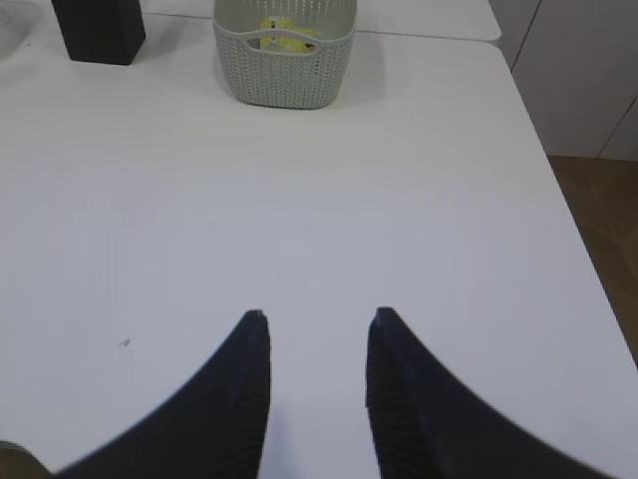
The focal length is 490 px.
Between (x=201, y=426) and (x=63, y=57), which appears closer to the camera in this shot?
(x=201, y=426)

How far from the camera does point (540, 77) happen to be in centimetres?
155.5

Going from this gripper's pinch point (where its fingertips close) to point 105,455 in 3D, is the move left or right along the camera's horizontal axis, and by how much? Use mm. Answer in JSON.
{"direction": "left", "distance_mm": 26}

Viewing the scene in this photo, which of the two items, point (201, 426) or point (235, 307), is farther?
point (235, 307)

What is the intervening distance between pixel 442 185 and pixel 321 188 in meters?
0.12

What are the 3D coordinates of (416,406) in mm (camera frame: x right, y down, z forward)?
(15, 29, 76)

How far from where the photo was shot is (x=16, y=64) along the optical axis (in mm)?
579

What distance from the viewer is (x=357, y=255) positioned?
1.399ft

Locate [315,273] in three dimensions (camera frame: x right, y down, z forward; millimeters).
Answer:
(-5, 45, 411)

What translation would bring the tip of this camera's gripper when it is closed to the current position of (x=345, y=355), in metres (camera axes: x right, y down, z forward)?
(0.019, 0.075, 0.243)

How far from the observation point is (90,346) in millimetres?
356

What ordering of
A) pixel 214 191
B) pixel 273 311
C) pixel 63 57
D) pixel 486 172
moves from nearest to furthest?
pixel 273 311, pixel 214 191, pixel 486 172, pixel 63 57

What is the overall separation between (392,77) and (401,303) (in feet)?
1.10

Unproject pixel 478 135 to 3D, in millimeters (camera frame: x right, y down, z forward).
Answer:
(177, -96, 553)

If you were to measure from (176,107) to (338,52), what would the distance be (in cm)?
19.0

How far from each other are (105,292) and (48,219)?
101mm

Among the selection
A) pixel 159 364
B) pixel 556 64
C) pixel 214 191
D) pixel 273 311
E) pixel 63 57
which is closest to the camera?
pixel 159 364

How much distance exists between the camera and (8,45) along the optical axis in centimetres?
60.5

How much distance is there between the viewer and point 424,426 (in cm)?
7.1

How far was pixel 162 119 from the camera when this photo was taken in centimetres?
53.2

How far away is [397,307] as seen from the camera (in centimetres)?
39.4

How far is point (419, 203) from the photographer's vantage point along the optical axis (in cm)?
47.5

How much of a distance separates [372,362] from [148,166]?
42.5 centimetres

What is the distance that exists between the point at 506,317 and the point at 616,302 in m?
1.19

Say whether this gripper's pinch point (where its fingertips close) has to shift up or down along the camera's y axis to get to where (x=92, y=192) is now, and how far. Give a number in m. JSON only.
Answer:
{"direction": "up", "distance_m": 0.052}

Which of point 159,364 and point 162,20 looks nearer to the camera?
point 159,364

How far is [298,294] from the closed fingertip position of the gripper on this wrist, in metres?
0.28
